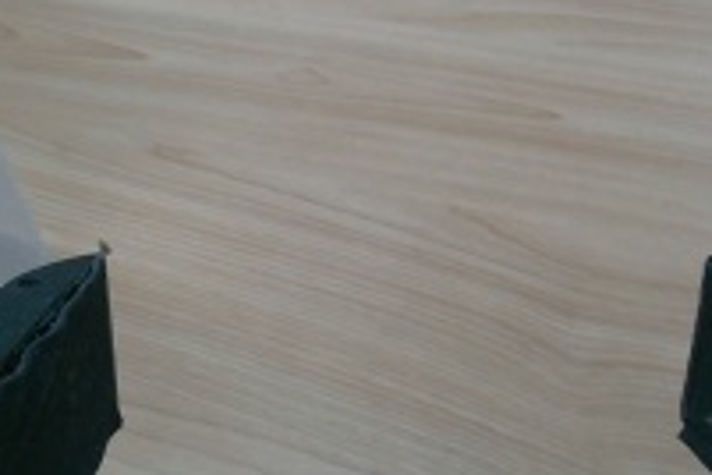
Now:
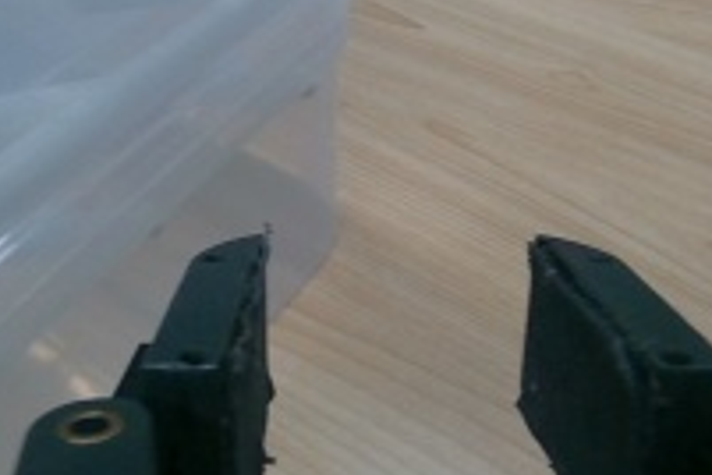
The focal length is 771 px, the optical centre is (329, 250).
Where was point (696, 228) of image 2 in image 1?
[437, 197]
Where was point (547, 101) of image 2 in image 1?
[278, 102]
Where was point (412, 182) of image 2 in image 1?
[139, 213]
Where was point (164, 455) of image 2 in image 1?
on the gripper
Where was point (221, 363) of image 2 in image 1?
on the gripper
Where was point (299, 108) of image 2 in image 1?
out of view
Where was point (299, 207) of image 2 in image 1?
out of view
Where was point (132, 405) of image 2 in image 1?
on the gripper
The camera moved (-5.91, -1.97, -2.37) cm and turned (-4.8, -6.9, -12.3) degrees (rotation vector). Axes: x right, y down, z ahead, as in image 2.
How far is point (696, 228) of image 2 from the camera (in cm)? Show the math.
In image 1: (437, 197)
Lens distortion: small
With the camera's turn undone = (437, 197) rotated by (4.8, 6.9, 12.3) degrees = (551, 165)
Disparity in x = 551 − 696 = -145 px
Pixels from centre = 551 − 329 = 222 px
Depth = (focal length × move right − pixels from centre × move ahead) / disparity = (771 × (-5.91) − 222 × (-2.37)) / (-145) = (-4556.61 − (-526.14)) / (-145) = -4030.47 / (-145) = 27.8 cm
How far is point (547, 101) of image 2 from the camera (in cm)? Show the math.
In image 1: (278, 102)
Lens distortion: small
With the camera's turn undone = (278, 102) rotated by (4.8, 6.9, 12.3) degrees = (411, 36)
Disparity in x = 411 − 547 = -136 px
Pixels from centre = 411 − 329 = 82 px
Depth = (focal length × move right − pixels from centre × move ahead) / disparity = (771 × (-5.91) − 82 × (-2.37)) / (-136) = (-4556.61 − (-194.34)) / (-136) = -4362.27 / (-136) = 32.1 cm
